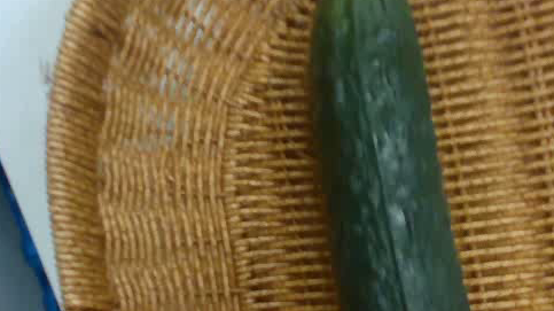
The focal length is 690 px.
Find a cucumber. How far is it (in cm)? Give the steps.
Pixel: (389, 219)
Edge pixels: (333, 230), (449, 211)
Span in the image = √((449 - 333)² + (230 - 211)²) = 118 px
Physical span ≈ 3.9 cm
Distance from the camera = focal length × physical span / span in the image = 690 × 3.9 / 118 = 22.8 cm
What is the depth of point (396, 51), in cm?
24.4
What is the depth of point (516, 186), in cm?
25.9
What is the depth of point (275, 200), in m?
0.28
